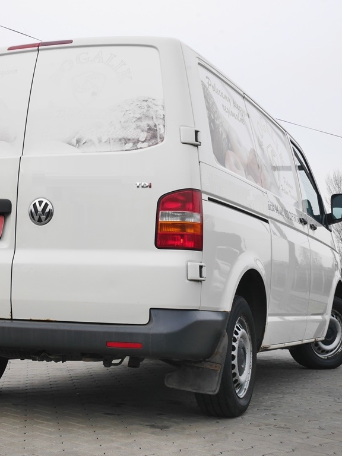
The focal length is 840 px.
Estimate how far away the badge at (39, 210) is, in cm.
409.8
